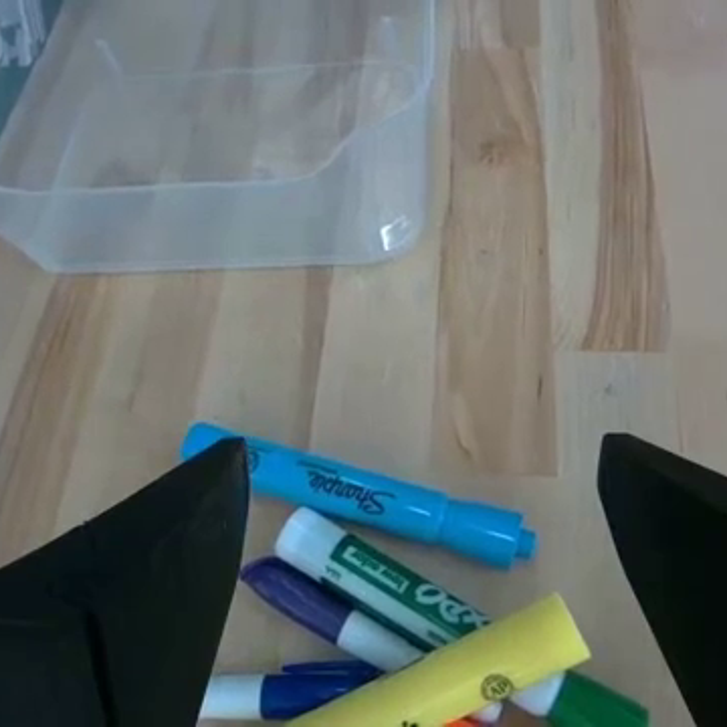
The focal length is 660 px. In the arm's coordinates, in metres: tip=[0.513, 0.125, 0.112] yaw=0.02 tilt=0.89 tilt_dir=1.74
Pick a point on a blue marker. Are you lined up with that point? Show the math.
Blue marker: at (344, 491)
Going straight down, the gripper lands at: (476, 597)
Gap right in the picture ≈ -0.039 m
Gap up in the picture ≈ 0.031 m
Picture right, in the arm's axes = (cos(yaw), sin(yaw)) = (cos(0.02), sin(0.02)) = (1.000, 0.020)
Picture up, in the arm's axes = (-sin(yaw), cos(yaw)) = (-0.020, 1.000)
Move = gap right × picture right + gap up × picture up = -0.039 × (1.000, 0.020) + 0.031 × (-0.020, 1.000) = (-0.040, 0.030) m
Target = tip + move = (0.513, 0.125) + (-0.040, 0.030) = (0.473, 0.155) m
Length of the move = √((-0.040)² + 0.030²) = 0.050 m
Lined up (within 0.02 m)? 0.050 ≥ 0.02, so no
